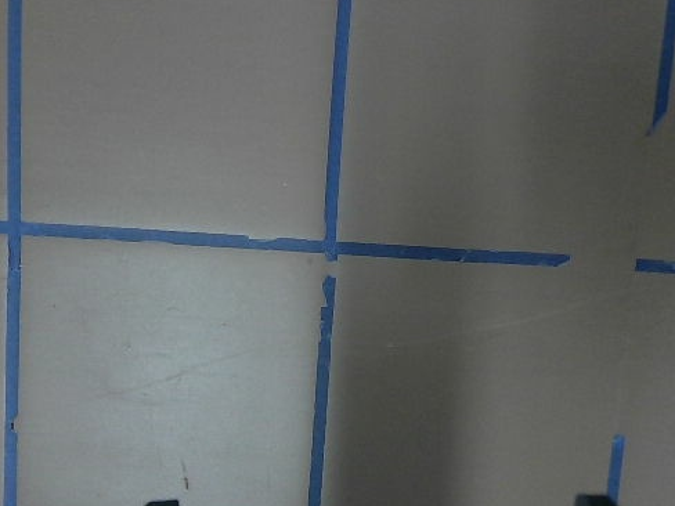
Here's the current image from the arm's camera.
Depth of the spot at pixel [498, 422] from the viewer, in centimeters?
51.6 centimeters
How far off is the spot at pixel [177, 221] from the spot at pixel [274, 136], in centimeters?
9.8 centimeters
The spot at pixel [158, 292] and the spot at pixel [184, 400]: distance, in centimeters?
8.8 centimeters
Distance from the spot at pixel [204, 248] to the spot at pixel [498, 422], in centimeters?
27.1 centimeters
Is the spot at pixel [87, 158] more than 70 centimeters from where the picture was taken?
No
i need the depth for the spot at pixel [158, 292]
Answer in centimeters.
49.8 centimeters
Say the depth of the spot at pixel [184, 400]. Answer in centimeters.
50.7 centimeters
